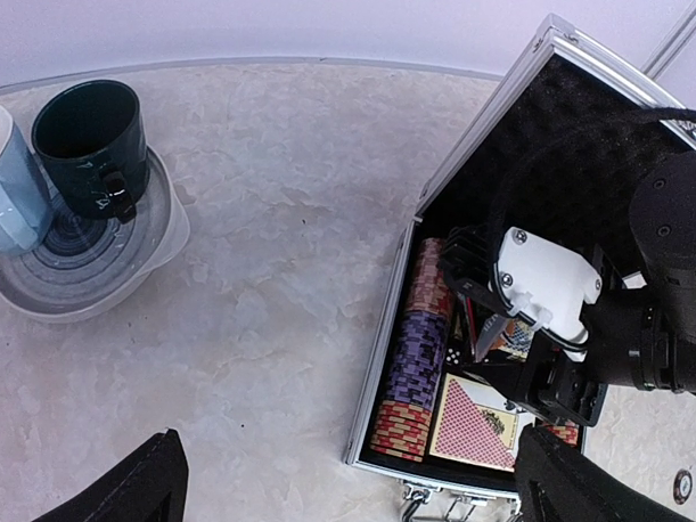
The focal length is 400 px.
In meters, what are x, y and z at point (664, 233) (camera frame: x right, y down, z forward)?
(0.120, -0.010, 0.120)

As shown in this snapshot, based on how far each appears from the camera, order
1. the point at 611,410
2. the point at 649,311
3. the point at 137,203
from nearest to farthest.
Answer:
the point at 649,311 < the point at 137,203 < the point at 611,410

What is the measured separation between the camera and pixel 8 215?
0.184 m

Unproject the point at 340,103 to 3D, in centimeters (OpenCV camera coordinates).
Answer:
(-0.9, -18.0, 43.7)

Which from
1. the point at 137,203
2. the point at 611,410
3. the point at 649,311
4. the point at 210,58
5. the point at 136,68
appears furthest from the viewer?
the point at 210,58

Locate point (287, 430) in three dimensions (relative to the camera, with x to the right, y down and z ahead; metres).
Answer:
(-0.044, 0.123, 0.274)

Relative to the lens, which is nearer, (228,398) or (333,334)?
(228,398)

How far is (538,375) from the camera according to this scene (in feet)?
0.649

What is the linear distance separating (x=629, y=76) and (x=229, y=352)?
1.039 feet

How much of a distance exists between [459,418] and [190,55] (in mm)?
494

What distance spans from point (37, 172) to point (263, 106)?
0.247 m

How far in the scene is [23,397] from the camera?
22.9 centimetres

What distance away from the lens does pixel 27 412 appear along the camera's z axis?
0.740 feet

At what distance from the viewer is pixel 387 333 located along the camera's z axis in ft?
0.958

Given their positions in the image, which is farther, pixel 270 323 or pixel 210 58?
pixel 210 58

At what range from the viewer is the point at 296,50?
0.471 meters

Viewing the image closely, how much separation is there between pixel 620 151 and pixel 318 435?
0.286m

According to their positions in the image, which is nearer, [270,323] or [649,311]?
[649,311]

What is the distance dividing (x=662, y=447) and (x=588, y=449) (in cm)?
13.7

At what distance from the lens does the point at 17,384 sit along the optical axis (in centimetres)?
23.1

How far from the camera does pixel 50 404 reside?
0.235 metres

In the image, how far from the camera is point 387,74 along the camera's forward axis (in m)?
0.481

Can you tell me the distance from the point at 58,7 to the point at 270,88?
274 mm
